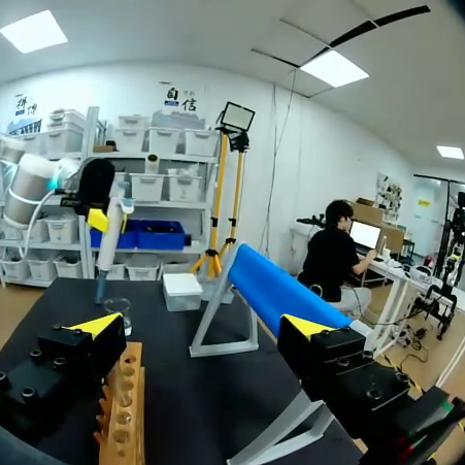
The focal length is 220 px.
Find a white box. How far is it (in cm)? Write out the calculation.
Pixel: (147, 185)
Edges: (147, 174), (147, 201)
Span in the image = 201 - 174 = 27 px
Actual span ≈ 22.5 cm
Distance from the camera = focal length × actual span / span in the image = 220 × 22.5 / 27 = 183.3 cm
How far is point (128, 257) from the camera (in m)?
2.196
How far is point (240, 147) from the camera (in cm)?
193.0
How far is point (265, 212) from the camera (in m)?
2.649
